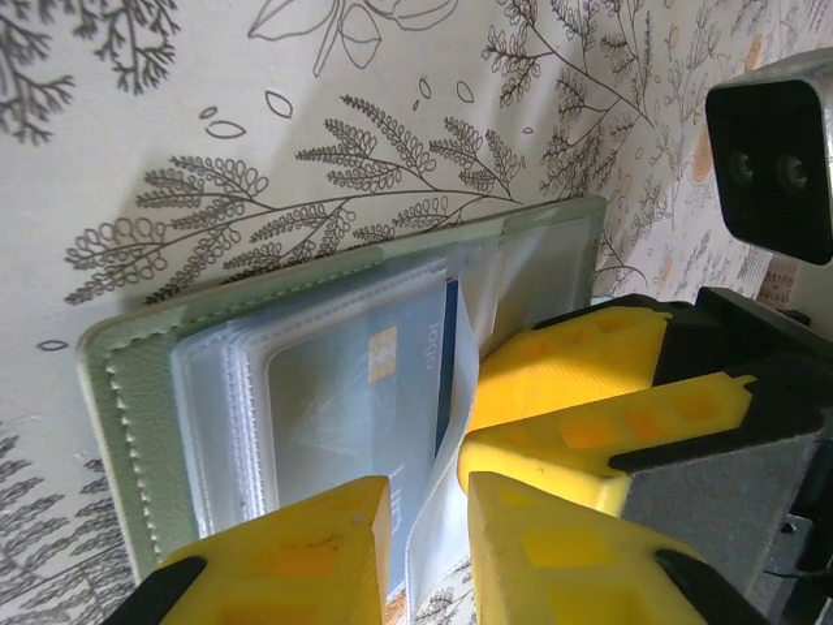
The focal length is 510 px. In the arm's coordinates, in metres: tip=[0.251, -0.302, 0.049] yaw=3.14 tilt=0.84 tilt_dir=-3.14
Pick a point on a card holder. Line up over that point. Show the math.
Card holder: pixel (124, 378)
Going straight down, the gripper lands at: (357, 450)
Error right in the picture ≈ -0.035 m
Error up in the picture ≈ 0.031 m
Picture right, in the arm's axes = (cos(yaw), sin(yaw)) = (cos(3.14), sin(3.14)) = (-1.000, 0.002)
Picture up, in the arm's axes = (-sin(yaw), cos(yaw)) = (-0.002, -1.000)
Move = error right × picture right + error up × picture up = -0.035 × (-1.000, 0.002) + 0.031 × (-0.002, -1.000) = (0.035, -0.031) m
Target = tip + move = (0.251, -0.302) + (0.035, -0.031) = (0.286, -0.333) m
Distance to move = √(0.035² + (-0.031)²) = 0.047 m
Already lined up (within 0.02 m)? 0.047 ≥ 0.02, so no
